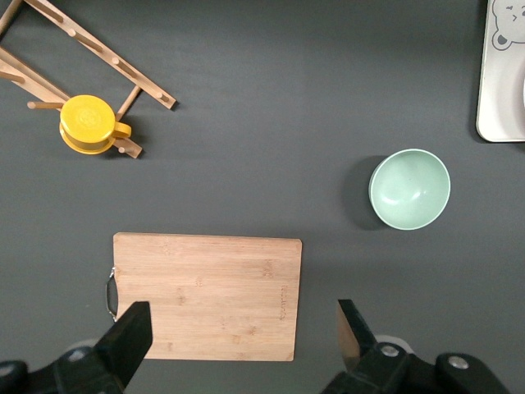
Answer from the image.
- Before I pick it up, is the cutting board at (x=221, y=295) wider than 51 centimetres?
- No
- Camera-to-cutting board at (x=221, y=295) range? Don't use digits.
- Fifty-eight centimetres
